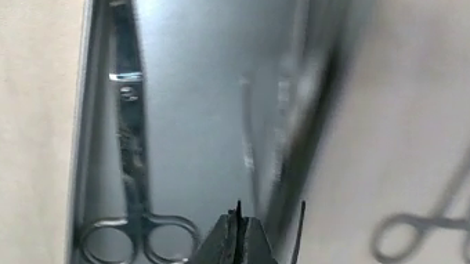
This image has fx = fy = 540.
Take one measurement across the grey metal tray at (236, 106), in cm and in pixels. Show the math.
Physical size ≈ 9.9 cm
Edge pixels: (82, 65), (323, 130)
Size in pixels = √((323 - 82)² + (130 - 65)²) = 250 px
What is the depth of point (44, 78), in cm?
20.1
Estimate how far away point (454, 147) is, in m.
0.241
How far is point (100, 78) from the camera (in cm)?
20.4
